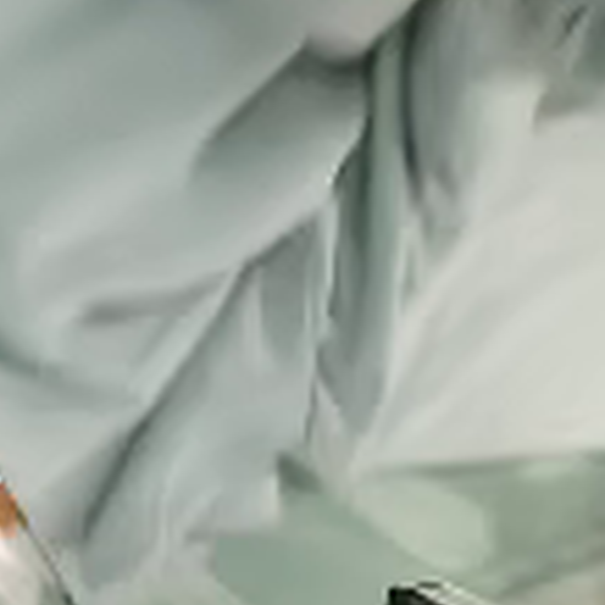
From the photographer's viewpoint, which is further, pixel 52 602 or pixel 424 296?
pixel 424 296

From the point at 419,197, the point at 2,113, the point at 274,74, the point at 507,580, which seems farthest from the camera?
the point at 507,580

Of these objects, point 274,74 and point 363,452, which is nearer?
point 274,74

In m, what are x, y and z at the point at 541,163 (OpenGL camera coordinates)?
(0.082, 0.048, -0.480)

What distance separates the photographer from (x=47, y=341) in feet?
1.115

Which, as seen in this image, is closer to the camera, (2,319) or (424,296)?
(2,319)

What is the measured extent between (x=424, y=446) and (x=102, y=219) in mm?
207

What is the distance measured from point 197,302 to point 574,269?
20.5 centimetres

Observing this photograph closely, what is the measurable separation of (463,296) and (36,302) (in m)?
0.192

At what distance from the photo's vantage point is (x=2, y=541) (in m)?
0.359

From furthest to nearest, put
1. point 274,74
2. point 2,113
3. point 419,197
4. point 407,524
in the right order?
point 407,524 → point 419,197 → point 274,74 → point 2,113

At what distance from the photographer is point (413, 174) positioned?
43.0 centimetres

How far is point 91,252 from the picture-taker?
0.340 metres

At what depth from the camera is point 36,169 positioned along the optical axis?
31.7 cm

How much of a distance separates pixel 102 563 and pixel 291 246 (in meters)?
0.110

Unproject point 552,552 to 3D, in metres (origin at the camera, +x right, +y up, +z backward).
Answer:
(0.118, -0.119, -0.639)

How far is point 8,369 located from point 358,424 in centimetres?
15.6

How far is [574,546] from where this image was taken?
65.4cm

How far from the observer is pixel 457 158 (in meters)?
0.443

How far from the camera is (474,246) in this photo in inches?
18.58

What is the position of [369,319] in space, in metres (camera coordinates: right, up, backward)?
(0.022, -0.006, -0.442)

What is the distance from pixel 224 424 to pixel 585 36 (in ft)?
0.601

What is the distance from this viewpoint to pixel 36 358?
1.113 feet
